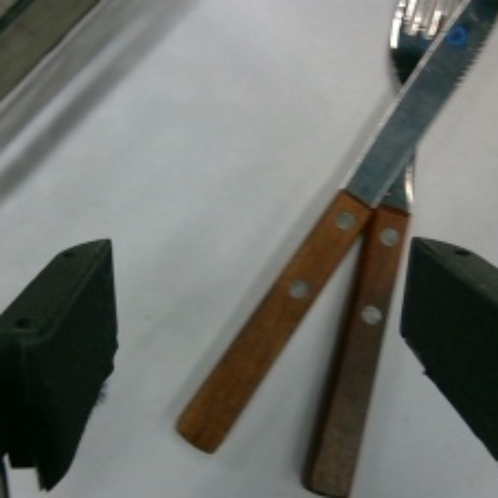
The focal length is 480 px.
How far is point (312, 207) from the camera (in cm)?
17.0
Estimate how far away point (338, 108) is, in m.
0.172
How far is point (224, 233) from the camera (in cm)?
16.8
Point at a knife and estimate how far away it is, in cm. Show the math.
Position in the image: (341, 253)
Edge pixels: (333, 198), (368, 221)
Size in the image = sqrt((368 - 333)^2 + (221 - 198)^2) = 42 px
Actual size: about 1.4 cm
Distance = focal length * actual size / size in the image = 480 * 1.4 / 42 = 16.0 cm
